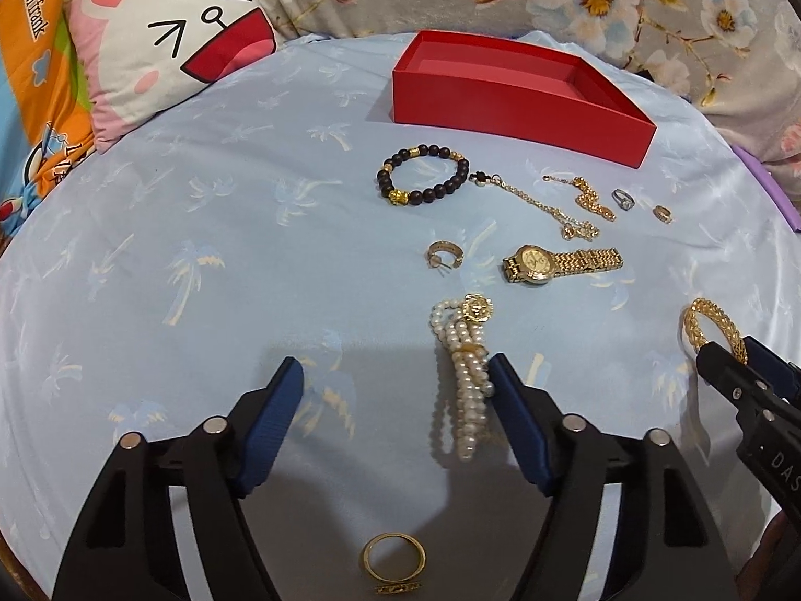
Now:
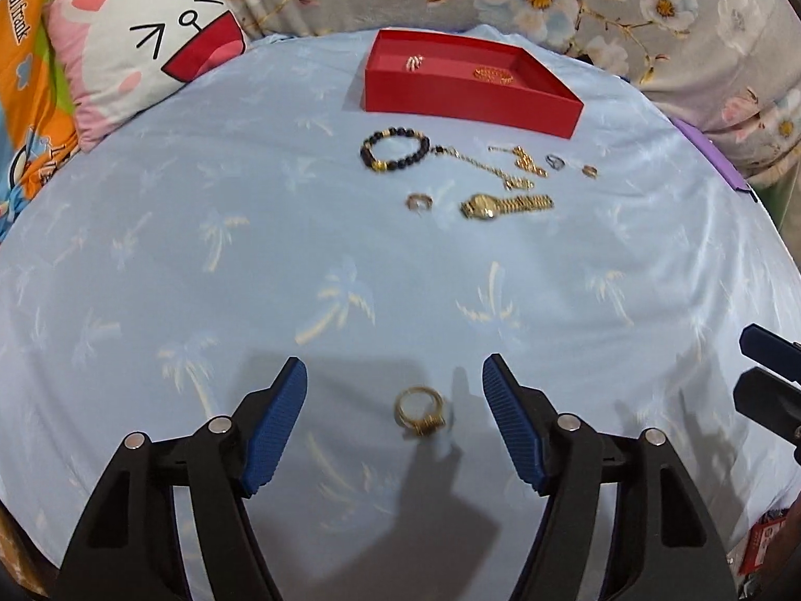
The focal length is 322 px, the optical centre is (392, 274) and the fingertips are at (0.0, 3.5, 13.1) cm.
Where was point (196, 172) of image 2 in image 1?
[187, 189]
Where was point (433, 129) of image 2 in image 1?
[475, 151]
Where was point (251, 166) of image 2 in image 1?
[243, 186]
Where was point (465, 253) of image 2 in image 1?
[502, 335]
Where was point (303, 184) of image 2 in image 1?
[297, 217]
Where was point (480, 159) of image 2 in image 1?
[533, 192]
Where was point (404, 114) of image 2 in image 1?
[441, 128]
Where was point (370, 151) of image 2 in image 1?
[390, 176]
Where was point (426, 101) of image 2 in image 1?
[468, 112]
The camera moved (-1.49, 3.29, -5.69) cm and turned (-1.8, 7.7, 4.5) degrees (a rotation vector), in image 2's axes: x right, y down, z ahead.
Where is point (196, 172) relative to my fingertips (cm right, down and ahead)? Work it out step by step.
Same point in image 1: (187, 189)
Lens distortion: significant, but it mostly cancels in the depth
With the camera's turn undone = (187, 189) rotated by (1.8, -7.7, -4.5) degrees = (110, 189)
Shift in x = 110 - 196 = -86 px
Pixels from centre = 110 - 392 = -282 px
Depth = (focal length · move right - pixels from centre · move ahead) / shift = (322 · (-1.49) - (-282) · (-5.69)) / (-86) = (-479.78 - 1604.58) / (-86) = -2084.36 / (-86) = 24.2 cm
Right of the camera ≈ -17.8 cm
Down from the camera ≈ -9.2 cm
From the fingertips = (right, down, depth) - fingertips = (-17.8, -9.2, 24.2) - (0.0, 3.5, 13.1) = (-17.8, -12.7, 11.1) cm
Would the fingertips close on that exact spot? no
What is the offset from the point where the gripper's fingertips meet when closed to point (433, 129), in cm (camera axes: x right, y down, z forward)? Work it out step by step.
Same point in image 1: (475, 151)
Lens distortion: too large to triangulate
Depth by eye ≈ 28.8 cm
Right of the camera ≈ 4.0 cm
Down from the camera ≈ -14.0 cm
From the fingertips = (right, down, depth) - fingertips = (4.0, -14.0, 28.8) - (0.0, 3.5, 13.1) = (4.0, -17.5, 15.7) cm
Would the fingertips close on that exact spot? no
